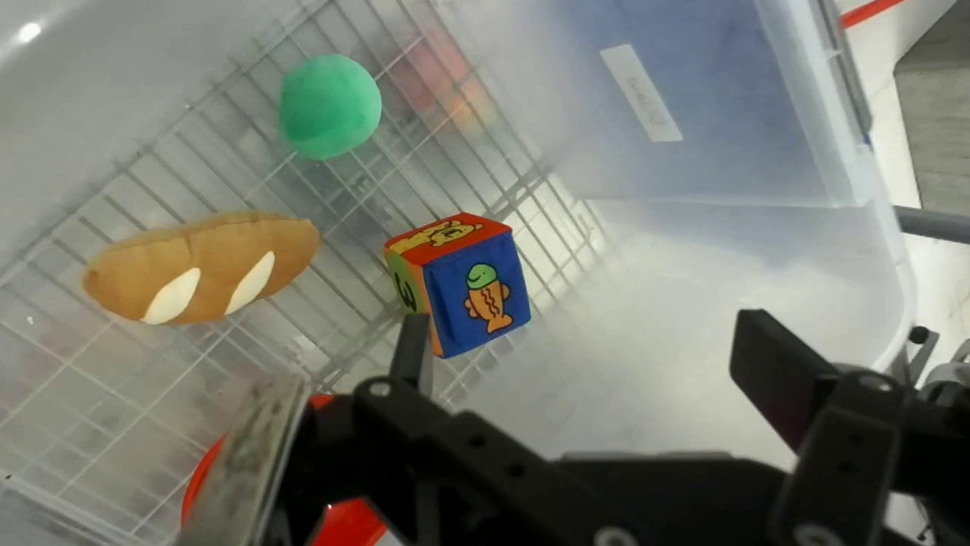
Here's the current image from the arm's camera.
the green plush toy, width
(in cm) A rough figure will do.
6
the orange plush how wide
(in cm) A rough figure will do.
6
Depth reading at the orange plush (cm)? A rough figure will do.
33
What's the range from the camera to the green plush toy (cm)? A rough figure will do.
33
